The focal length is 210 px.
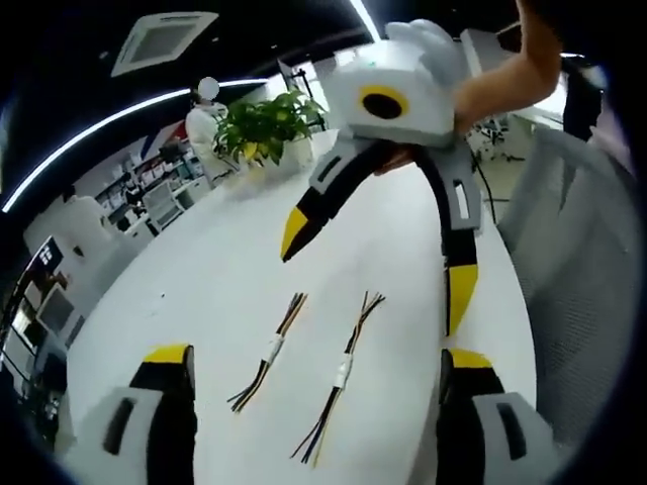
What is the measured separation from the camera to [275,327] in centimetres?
22.9

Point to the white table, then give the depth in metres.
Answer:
(203, 283), 0.346 metres

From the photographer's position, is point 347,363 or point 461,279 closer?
point 461,279

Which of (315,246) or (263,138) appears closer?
(315,246)

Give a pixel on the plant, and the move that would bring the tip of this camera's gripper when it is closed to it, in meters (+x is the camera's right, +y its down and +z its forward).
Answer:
[264,123], offset (-0.174, -0.445, 0.437)

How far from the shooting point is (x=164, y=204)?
2406 millimetres

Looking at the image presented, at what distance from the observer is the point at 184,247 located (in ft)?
1.763

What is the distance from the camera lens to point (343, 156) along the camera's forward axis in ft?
0.527

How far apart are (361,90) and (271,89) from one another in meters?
6.063

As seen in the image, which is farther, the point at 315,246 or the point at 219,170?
the point at 219,170

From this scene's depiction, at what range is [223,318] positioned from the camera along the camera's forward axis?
262mm

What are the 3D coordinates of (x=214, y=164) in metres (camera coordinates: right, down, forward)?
(-0.765, -0.624, 1.309)

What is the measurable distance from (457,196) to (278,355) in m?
0.212

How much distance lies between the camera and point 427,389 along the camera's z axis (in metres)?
0.129

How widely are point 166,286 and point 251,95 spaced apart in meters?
5.906

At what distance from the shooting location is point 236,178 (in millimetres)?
702

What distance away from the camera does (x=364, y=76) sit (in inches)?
3.30

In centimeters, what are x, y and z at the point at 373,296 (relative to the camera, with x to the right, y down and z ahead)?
(5.7, 4.9, 22.4)

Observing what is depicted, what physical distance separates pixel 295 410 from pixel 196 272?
353mm
